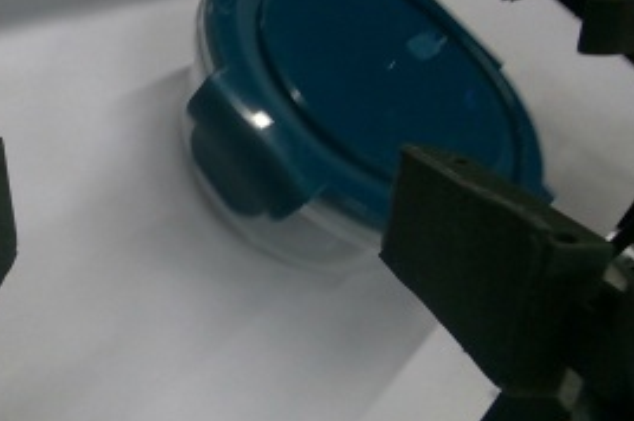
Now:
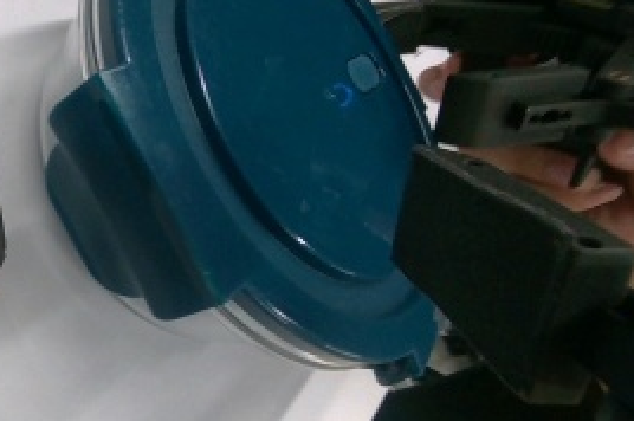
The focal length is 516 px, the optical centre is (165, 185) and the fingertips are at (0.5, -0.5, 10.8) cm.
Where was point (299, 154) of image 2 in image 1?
[365, 108]
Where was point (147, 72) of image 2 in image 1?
[242, 71]
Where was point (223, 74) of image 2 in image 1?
[298, 66]
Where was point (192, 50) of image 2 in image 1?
[272, 55]
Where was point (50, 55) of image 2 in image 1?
[181, 90]
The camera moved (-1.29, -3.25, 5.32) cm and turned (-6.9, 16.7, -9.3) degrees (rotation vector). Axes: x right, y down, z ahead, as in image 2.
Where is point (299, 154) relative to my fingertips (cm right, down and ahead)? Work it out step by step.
Same point in image 1: (365, 108)
Lens distortion: small
Without the rotation = (365, 108) rotated by (6.9, -16.7, 9.3) degrees = (222, 71)
Parallax in y = 71 - 154 = -83 px
Pixels from centre = 71 - 185 = -114 px
Depth = (focal length · move down - pixels from centre · move ahead) / parallax = (516 · (-3.25) - (-114) · 5.32) / (-83) = (-1677 - (-606.48)) / (-83) = -1070.52 / (-83) = 12.9 cm
Right of the camera = (x - centre x) · depth / focal length = (299 - 165) · 12.9 / 516 = 3.4 cm
Down from the camera = (y - centre y) · depth / focal length = (154 - 185) · 12.9 / 516 = -0.8 cm
Offset = (right, down, depth) - fingertips = (3.4, -0.8, 12.9) - (0.5, -0.5, 10.8) = (2.9, -0.3, 2.1) cm
Is that point where the fingertips would close? no
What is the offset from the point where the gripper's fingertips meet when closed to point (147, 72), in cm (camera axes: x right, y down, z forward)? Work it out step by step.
Same point in image 1: (242, 71)
Lens distortion: small
Without the rotation = (242, 71) rotated by (6.9, -16.7, 9.3) degrees = (114, 7)
Parallax in y = 7 - 72 = -65 px
Pixels from centre = 7 - 185 = -178 px
Depth = (focal length · move down - pixels from centre · move ahead) / parallax = (516 · (-3.25) - (-178) · 5.32) / (-65) = (-1677 - (-946.96)) / (-65) = -730.04 / (-65) = 11.2 cm
Right of the camera = (x - centre x) · depth / focal length = (147 - 165) · 11.2 / 516 = -0.4 cm
Down from the camera = (y - centre y) · depth / focal length = (72 - 185) · 11.2 / 516 = -2.5 cm
Offset = (right, down, depth) - fingertips = (-0.4, -2.5, 11.2) - (0.5, -0.5, 10.8) = (-0.9, -2.0, 0.4) cm
Is that point where the fingertips would close? maybe
